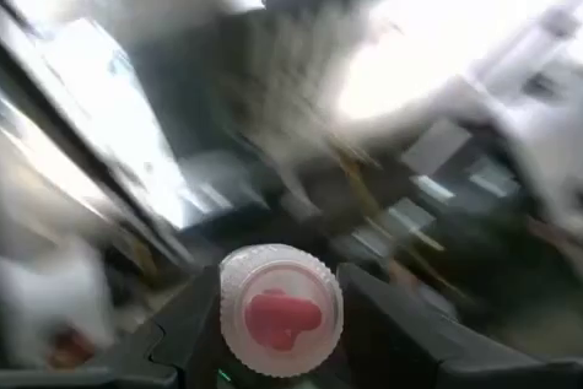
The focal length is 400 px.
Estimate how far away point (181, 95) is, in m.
2.225
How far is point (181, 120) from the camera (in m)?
2.296
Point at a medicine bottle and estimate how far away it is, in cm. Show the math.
Position in the image: (279, 309)
Opposite edges: (282, 246), (282, 376)
Apparent span = 376 - 246 = 130 px
Real span ≈ 3.1 cm
Distance from the camera = focal length × real span / apparent span = 400 × 3.1 / 130 = 9.5 cm
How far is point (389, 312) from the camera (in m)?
0.077
